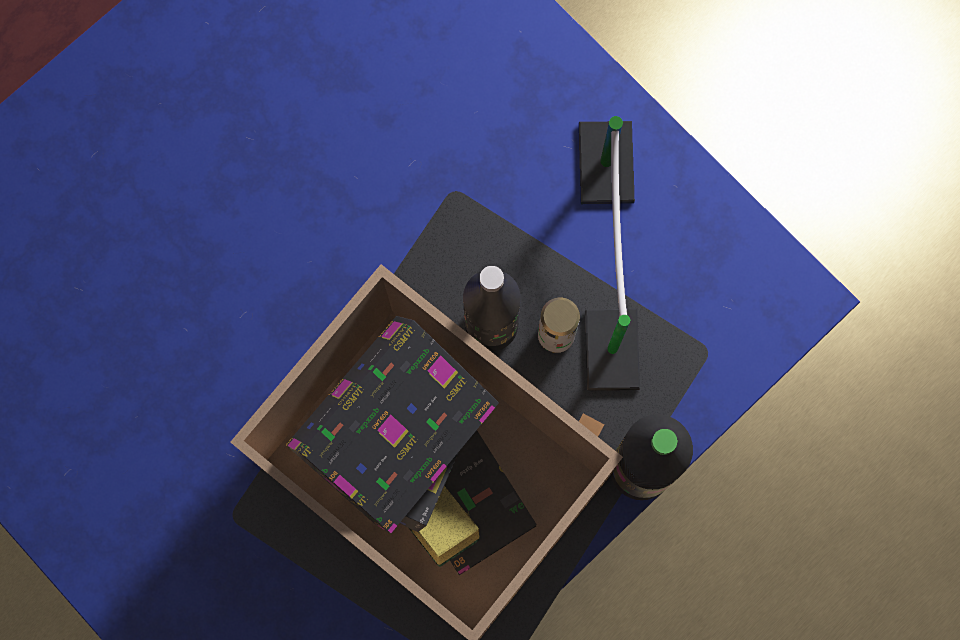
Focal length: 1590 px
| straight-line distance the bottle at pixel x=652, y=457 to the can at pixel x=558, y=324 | 27 cm |
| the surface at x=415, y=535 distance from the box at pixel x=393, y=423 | 23 cm |
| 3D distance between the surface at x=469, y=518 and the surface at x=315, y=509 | 23 cm |
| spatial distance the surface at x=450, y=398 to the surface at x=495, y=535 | 26 cm |
